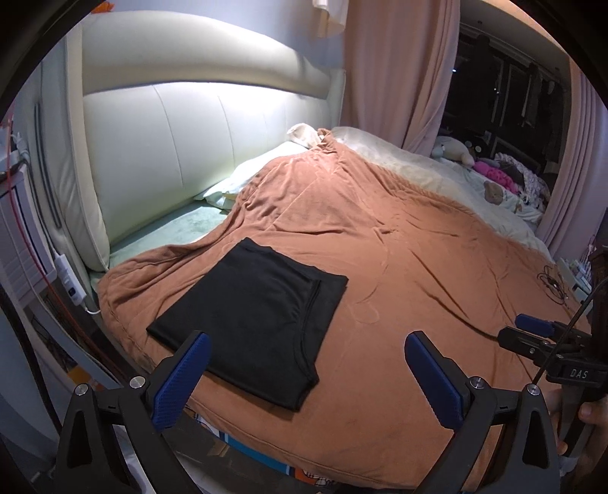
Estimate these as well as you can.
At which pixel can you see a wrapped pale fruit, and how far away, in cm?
no wrapped pale fruit in view
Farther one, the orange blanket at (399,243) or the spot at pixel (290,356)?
orange blanket at (399,243)
